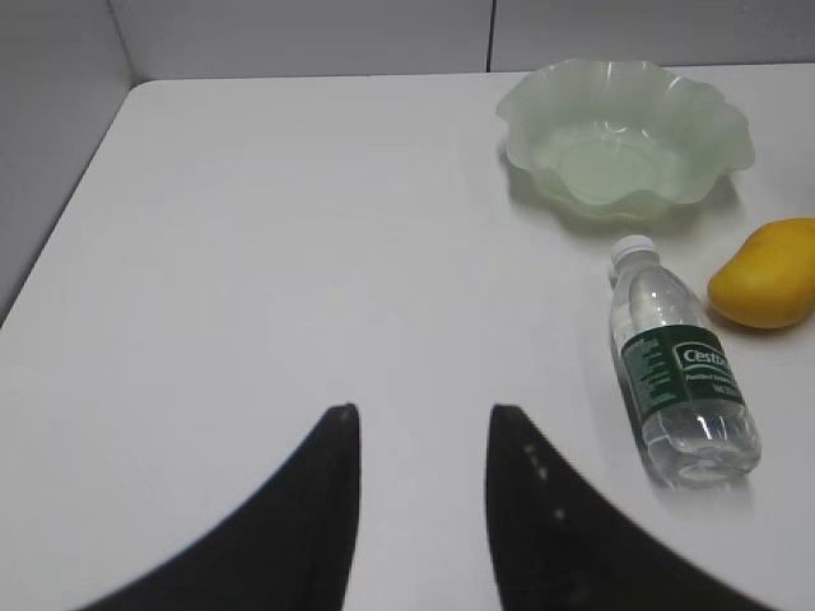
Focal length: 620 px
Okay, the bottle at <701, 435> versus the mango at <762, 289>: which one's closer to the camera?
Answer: The bottle.
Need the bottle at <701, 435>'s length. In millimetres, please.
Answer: Around 176 mm.
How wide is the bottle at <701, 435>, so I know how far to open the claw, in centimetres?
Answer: Around 5.6 cm.
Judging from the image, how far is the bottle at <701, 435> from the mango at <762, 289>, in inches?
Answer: Around 5.3 in.
